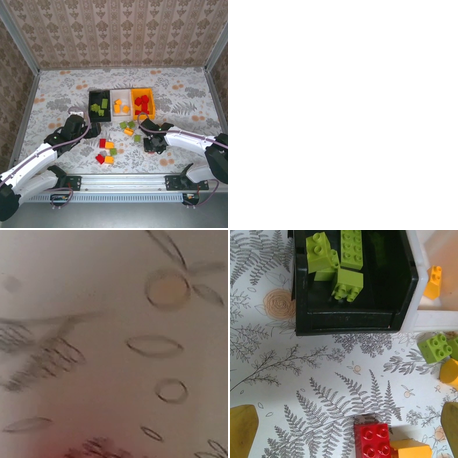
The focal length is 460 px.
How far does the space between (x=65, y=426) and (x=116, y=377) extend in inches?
0.66

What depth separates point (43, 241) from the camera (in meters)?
0.089

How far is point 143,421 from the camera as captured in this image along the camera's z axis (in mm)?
104

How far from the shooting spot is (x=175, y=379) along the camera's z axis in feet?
0.329

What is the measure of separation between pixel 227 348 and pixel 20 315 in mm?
44

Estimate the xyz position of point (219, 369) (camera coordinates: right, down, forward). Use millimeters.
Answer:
(22, 5, 100)

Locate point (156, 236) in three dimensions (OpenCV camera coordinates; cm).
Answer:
(0.8, -2.1, 8.9)

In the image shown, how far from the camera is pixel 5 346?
0.316 ft

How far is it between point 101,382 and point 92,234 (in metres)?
0.032

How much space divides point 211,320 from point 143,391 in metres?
0.021

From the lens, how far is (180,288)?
9.3 centimetres

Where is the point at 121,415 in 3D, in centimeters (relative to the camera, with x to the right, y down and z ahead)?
(0.1, 1.6, 10.3)

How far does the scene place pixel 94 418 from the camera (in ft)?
0.339

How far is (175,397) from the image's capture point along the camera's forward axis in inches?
4.01

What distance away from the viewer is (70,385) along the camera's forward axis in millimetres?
100

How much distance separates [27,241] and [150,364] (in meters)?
0.037

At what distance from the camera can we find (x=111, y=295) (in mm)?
93
